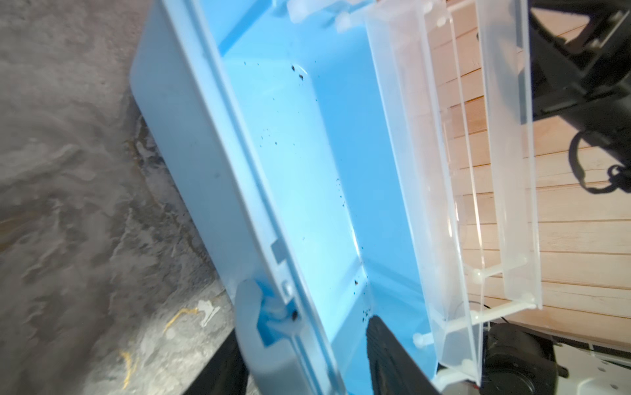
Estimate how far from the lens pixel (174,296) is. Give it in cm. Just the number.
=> 11.6
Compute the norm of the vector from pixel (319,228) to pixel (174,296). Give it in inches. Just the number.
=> 4.3
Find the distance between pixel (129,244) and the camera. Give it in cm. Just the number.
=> 10.5
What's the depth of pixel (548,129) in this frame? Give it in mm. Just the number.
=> 433
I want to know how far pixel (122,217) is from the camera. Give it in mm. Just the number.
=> 103
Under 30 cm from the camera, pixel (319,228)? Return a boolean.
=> true
